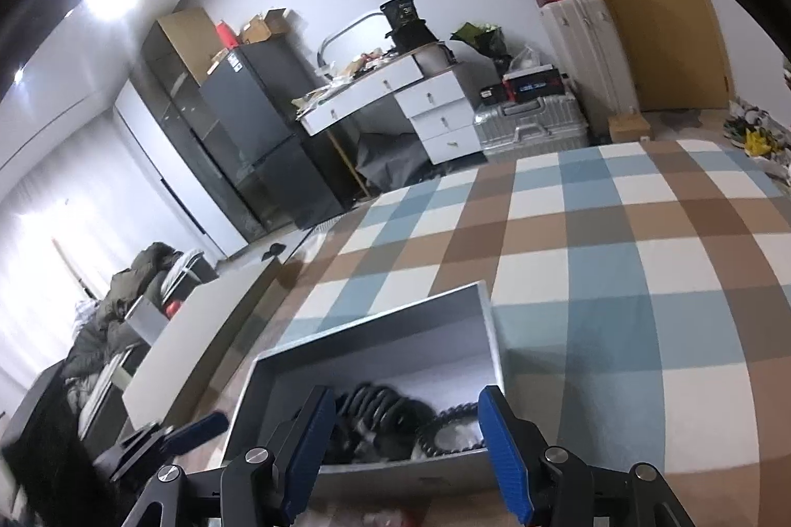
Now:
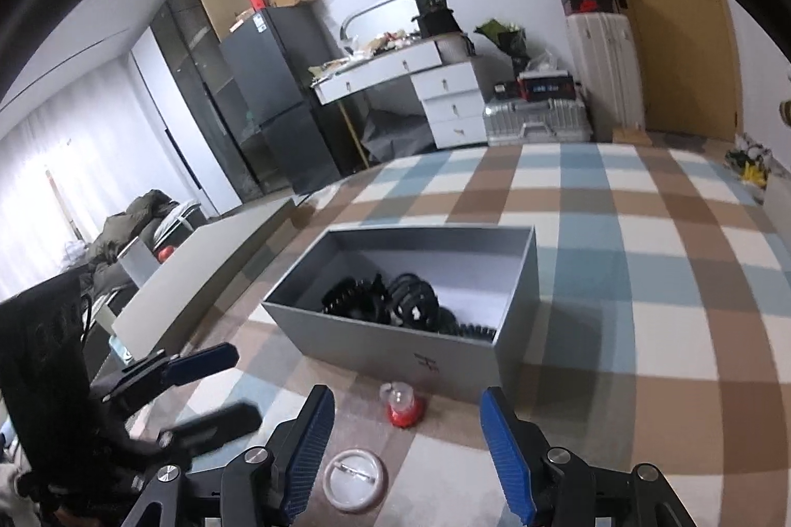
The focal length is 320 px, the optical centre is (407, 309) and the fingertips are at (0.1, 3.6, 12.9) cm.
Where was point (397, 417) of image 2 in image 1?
out of view
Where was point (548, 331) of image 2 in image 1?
[563, 403]
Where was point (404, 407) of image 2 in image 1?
out of view
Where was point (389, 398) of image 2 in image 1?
[378, 525]
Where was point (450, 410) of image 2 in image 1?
[448, 523]
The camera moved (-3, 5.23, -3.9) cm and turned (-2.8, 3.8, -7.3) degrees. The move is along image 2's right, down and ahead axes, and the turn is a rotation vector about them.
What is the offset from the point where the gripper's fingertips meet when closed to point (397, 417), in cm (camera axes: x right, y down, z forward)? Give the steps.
In image 1: out of view, so can't triangulate
Depth by eye ~ 19.0 cm
Right of the camera ~ -0.7 cm
Down from the camera ~ 6.7 cm
Offset = (right, down, depth) - fingertips = (-0.7, 6.7, 19.0) - (0.1, 3.6, 12.9) = (-0.8, 3.1, 6.1) cm
Between the fingers? no
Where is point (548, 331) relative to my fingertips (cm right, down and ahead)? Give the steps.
In image 1: (563, 403)
Lens distortion: too large to triangulate
Depth by eye ~ 20.6 cm
Right of the camera ~ 9.8 cm
Down from the camera ~ 1.6 cm
Offset = (right, down, depth) - fingertips = (9.8, 1.6, 20.6) - (0.1, 3.6, 12.9) = (9.7, -2.0, 7.7) cm
Between the fingers? no
